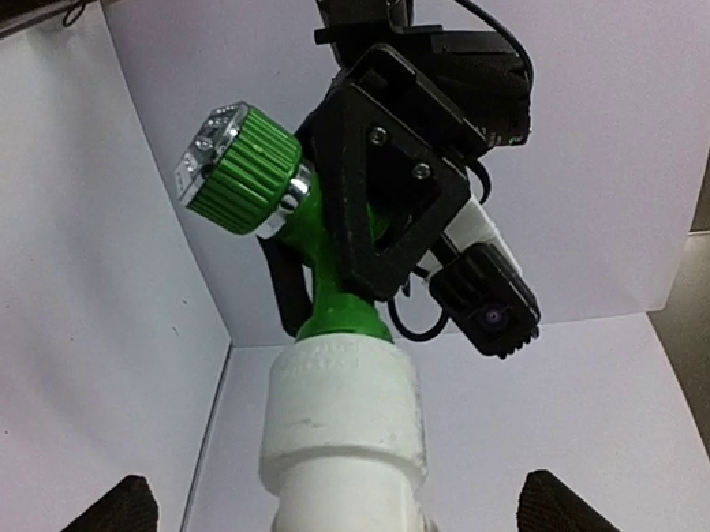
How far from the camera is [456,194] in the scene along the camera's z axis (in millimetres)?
173

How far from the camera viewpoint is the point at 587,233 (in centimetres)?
79.5

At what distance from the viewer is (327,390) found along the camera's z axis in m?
0.091

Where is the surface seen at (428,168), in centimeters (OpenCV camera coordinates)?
(2.7, -3.6, 16.8)

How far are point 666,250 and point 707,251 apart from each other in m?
0.463

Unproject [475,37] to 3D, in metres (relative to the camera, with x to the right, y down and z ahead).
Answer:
(0.074, -0.138, 0.257)

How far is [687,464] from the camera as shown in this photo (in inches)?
25.23

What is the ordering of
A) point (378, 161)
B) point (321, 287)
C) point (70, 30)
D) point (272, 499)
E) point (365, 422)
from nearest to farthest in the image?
point (365, 422)
point (321, 287)
point (378, 161)
point (70, 30)
point (272, 499)

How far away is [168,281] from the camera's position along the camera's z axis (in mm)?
735

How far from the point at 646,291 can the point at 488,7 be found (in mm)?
676

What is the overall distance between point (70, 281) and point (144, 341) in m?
0.182

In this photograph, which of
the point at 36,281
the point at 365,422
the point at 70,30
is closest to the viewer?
the point at 365,422

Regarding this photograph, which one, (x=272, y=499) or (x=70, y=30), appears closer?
(x=70, y=30)

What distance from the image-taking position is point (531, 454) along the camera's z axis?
28.91 inches

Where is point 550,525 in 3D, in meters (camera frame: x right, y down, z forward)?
(0.039, 0.051, 0.078)

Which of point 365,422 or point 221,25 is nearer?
point 365,422

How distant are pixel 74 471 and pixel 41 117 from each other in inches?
16.23

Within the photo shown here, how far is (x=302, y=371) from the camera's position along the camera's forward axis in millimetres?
97

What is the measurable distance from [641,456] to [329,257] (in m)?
0.821

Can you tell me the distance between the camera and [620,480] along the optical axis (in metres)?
0.655

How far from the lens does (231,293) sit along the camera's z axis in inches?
35.69

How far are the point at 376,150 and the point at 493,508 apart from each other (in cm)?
70.2
